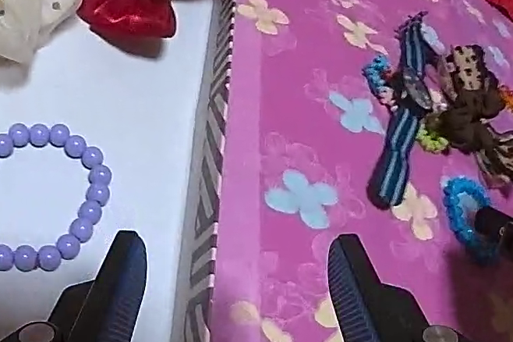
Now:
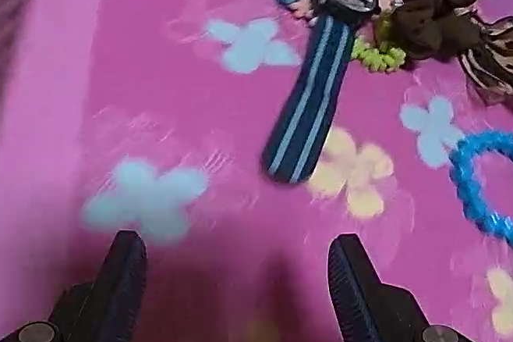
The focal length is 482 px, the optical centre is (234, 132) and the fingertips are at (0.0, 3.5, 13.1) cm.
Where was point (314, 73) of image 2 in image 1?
[395, 142]
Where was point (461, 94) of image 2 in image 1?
[474, 177]
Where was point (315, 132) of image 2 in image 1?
[401, 181]
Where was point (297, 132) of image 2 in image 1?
[391, 178]
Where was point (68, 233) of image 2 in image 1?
[260, 208]
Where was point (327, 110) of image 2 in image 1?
[405, 169]
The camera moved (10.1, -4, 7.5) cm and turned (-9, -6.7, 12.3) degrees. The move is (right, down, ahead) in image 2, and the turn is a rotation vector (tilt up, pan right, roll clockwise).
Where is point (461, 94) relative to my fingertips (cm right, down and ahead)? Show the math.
Same point in image 1: (474, 177)
Lens distortion: too large to triangulate
Estimated depth ≈ 23.9 cm
Right of the camera ≈ 12.3 cm
Down from the camera ≈ -2.0 cm
From the fingertips = (right, down, depth) − fingertips = (12.3, -2.0, 23.9) − (0.0, 3.5, 13.1) = (12.3, -5.5, 10.8) cm
Between the fingers? no
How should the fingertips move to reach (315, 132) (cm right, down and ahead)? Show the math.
Same point in image 1: (401, 181)
Lens distortion: too large to triangulate
Estimated depth ≈ 19.1 cm
Right of the camera = (x − centre x) × depth / focal length = (315 − 234) × 19.1 / 482 = 3.2 cm
Down from the camera = (y − centre y) × depth / focal length = (132 − 132) × 19.1 / 482 = 0.0 cm
From the fingertips = (right, down, depth) − fingertips = (3.2, 0.0, 19.1) − (0.0, 3.5, 13.1) = (3.2, -3.5, 6.0) cm
Between the fingers? no
